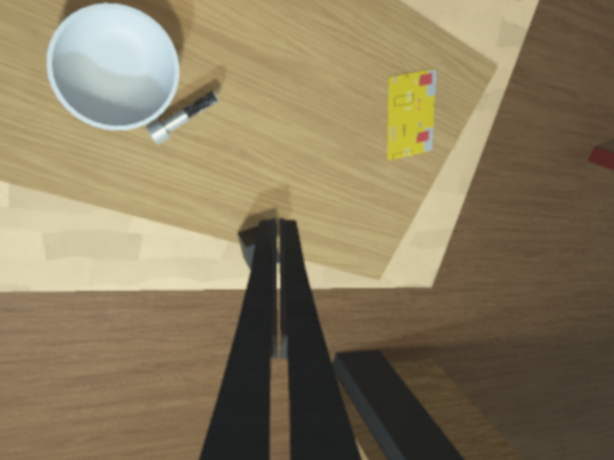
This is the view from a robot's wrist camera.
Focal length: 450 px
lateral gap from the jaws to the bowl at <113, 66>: Left by 12.2 cm
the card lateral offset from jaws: Right by 13.5 cm
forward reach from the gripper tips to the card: 29.1 cm
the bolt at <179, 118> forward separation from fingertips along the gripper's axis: 21.0 cm
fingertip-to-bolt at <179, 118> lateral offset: Left by 7.6 cm
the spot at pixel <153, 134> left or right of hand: Left
